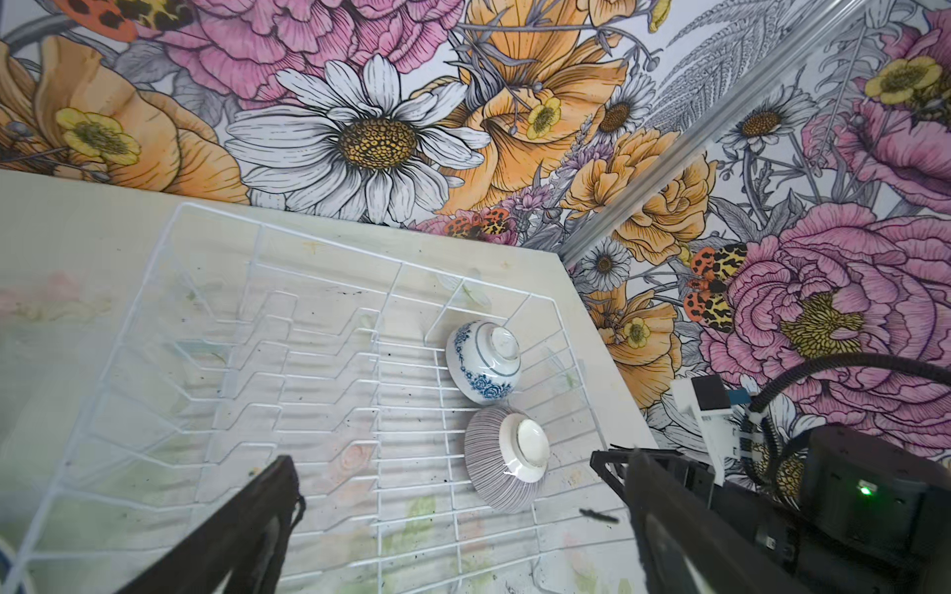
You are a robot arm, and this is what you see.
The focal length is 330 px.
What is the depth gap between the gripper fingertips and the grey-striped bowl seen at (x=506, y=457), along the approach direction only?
0.185 m
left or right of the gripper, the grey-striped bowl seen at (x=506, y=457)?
Right
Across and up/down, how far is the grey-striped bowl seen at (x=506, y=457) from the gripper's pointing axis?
Right by 0.050 m, down by 0.232 m
